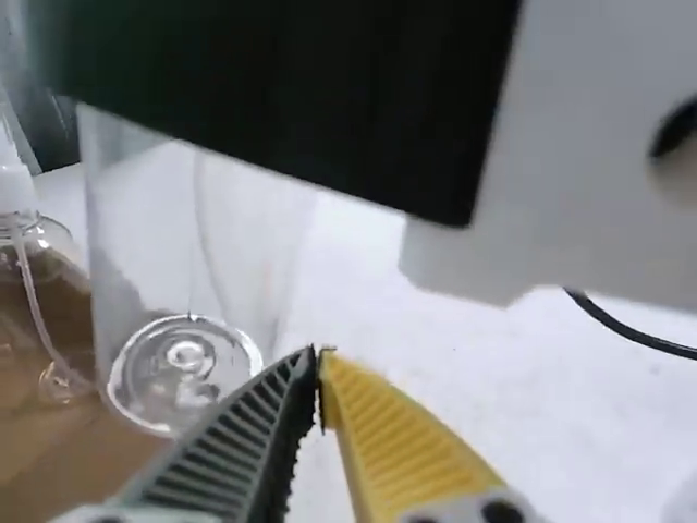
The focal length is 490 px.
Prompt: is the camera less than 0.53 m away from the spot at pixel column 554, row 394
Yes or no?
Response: yes

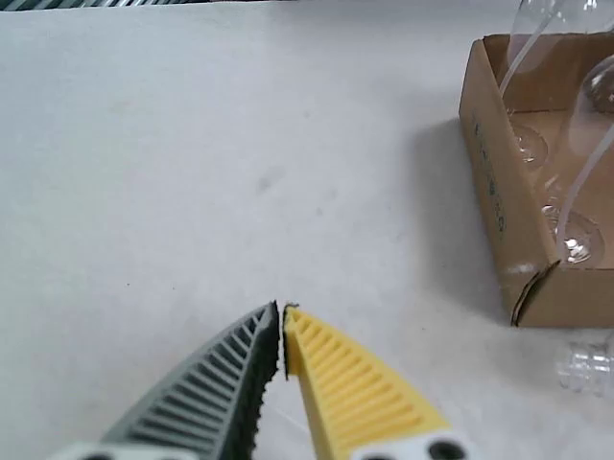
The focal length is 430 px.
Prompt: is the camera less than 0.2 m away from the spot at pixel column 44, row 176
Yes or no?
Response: no

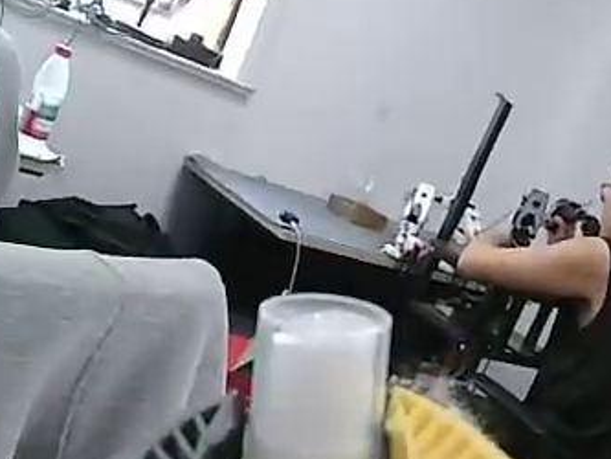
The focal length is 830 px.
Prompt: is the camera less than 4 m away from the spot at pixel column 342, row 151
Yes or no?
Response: yes

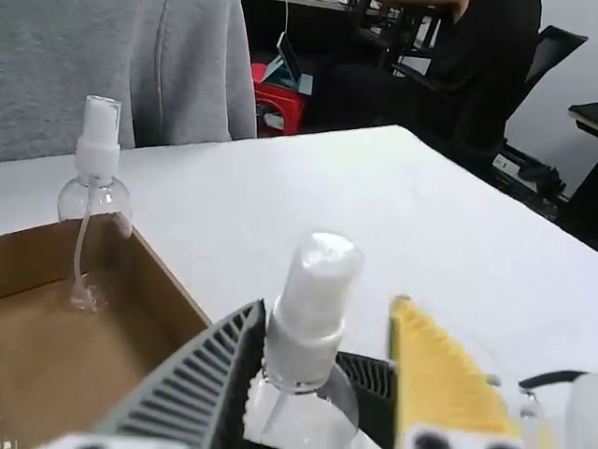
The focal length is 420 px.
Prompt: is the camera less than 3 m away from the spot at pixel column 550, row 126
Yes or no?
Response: yes

